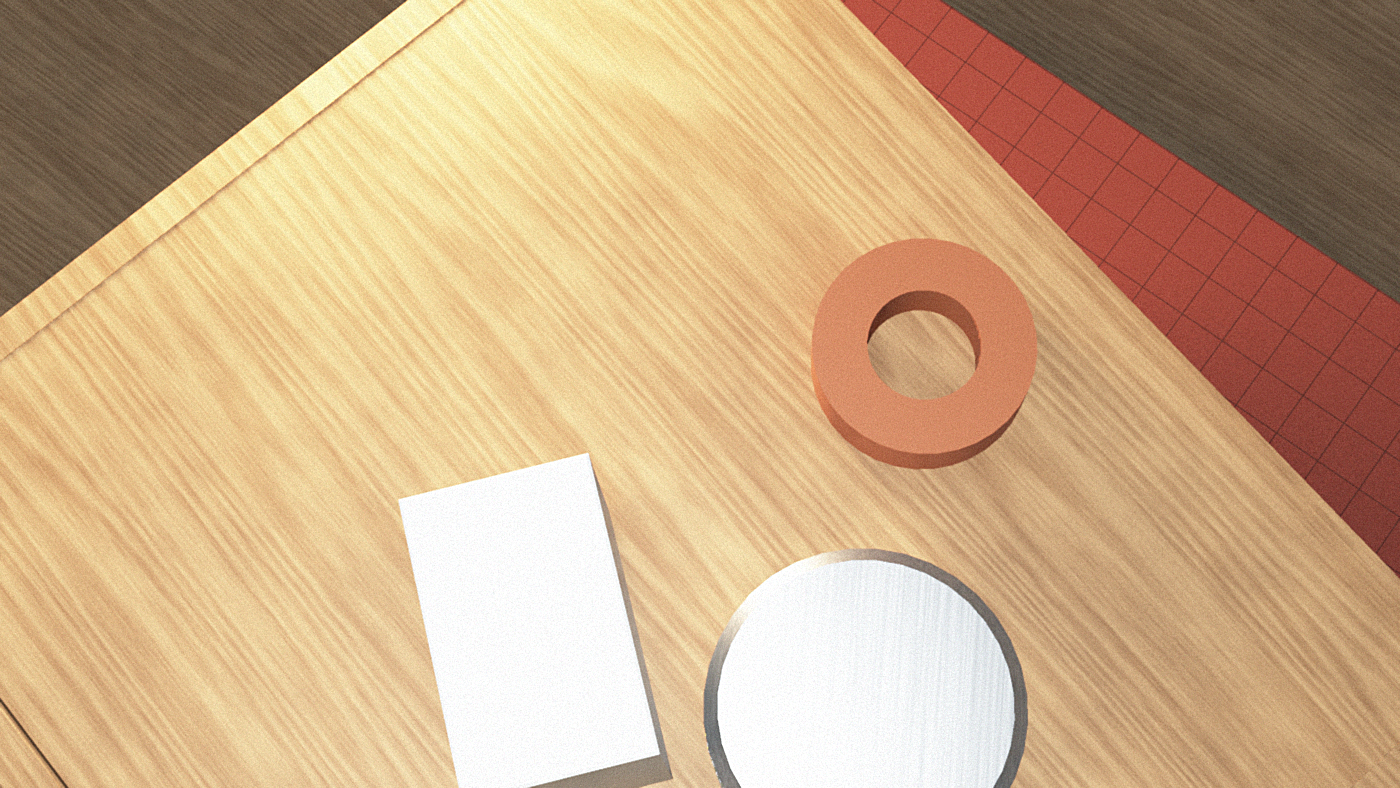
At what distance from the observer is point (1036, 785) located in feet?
1.881

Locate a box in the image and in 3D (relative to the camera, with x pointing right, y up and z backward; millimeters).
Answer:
(534, 632), at (-41, -59, -516)

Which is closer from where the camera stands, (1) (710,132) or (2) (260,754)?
(2) (260,754)

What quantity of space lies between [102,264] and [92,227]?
53.68 inches

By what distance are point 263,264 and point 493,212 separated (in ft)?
0.228

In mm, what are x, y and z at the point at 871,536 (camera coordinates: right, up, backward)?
(48, -40, -593)

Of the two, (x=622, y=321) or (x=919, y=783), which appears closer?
(x=919, y=783)

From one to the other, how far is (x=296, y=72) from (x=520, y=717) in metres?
1.535

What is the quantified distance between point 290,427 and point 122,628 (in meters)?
0.074

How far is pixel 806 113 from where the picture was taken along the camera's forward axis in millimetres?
627

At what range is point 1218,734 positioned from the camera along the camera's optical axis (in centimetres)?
57.5

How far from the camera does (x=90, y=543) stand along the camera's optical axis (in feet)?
1.969

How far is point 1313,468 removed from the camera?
1.101 metres

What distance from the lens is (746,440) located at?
601 mm

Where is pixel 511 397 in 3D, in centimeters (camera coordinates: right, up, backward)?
(-5.5, -0.1, -60.7)

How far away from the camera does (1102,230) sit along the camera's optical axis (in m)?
1.139

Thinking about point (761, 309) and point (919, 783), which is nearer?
point (919, 783)

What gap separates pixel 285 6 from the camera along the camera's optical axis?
6.489ft
